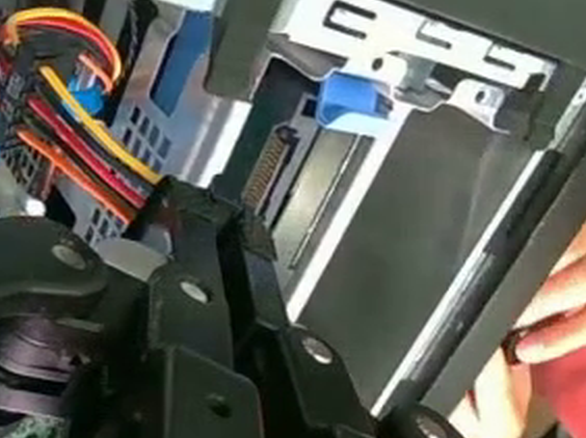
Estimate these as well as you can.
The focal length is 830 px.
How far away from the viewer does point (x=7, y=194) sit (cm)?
~27.1 centimetres
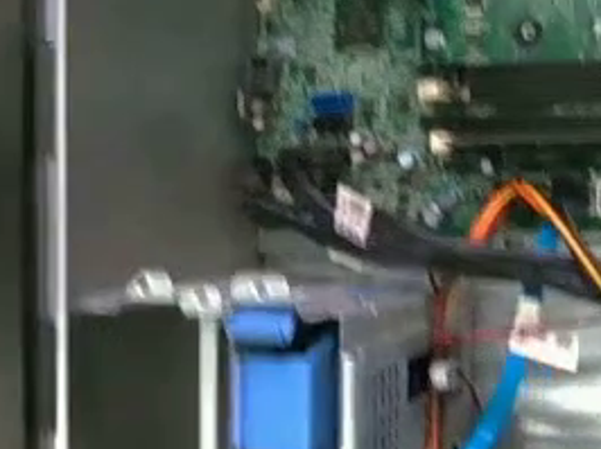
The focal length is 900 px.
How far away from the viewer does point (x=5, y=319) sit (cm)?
~25.7 centimetres
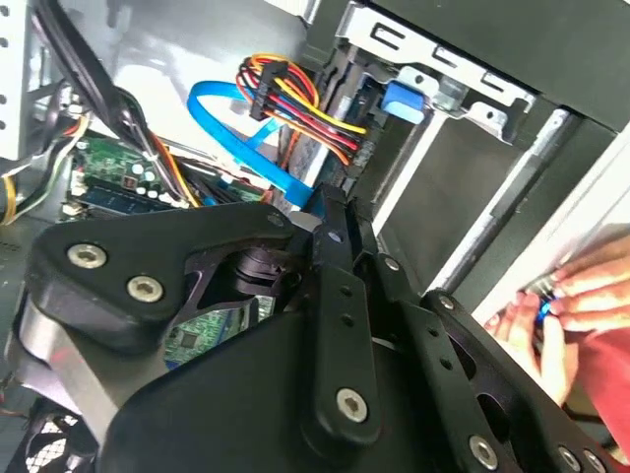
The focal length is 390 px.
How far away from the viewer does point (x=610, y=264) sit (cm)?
~36.9 centimetres
